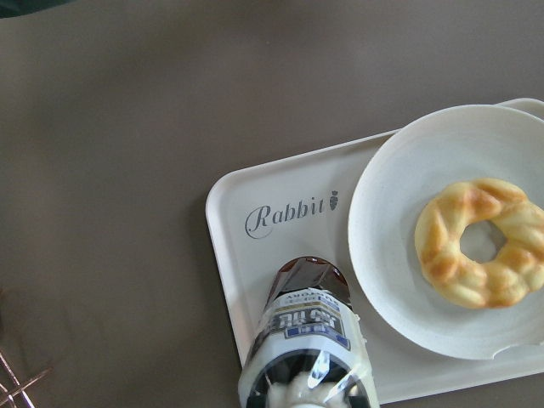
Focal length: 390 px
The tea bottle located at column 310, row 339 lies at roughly 19 centimetres from the camera.
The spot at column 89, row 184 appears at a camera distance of 37 centimetres.
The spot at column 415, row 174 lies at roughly 33 centimetres from the camera.
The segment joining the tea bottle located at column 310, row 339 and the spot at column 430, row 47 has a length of 27 centimetres.
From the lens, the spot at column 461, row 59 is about 33 centimetres away.
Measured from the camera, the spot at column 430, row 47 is 34 centimetres away.
